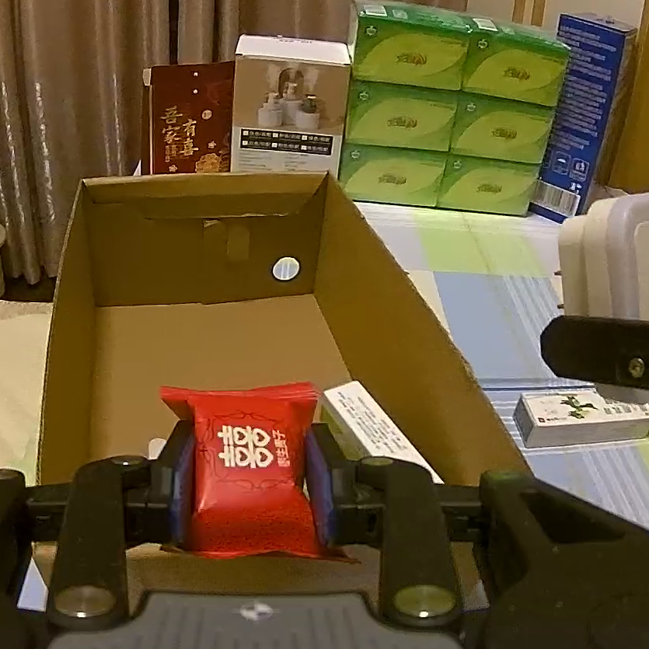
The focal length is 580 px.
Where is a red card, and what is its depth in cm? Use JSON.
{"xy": [190, 120], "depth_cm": 65.1}
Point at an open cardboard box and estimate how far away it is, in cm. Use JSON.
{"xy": [411, 298], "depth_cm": 34.9}
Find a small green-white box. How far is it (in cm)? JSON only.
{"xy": [582, 419], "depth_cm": 40.3}
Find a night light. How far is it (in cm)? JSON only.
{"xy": [636, 259], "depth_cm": 16.2}
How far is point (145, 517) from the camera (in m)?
0.096
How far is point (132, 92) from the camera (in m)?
1.561
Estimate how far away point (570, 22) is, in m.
0.586
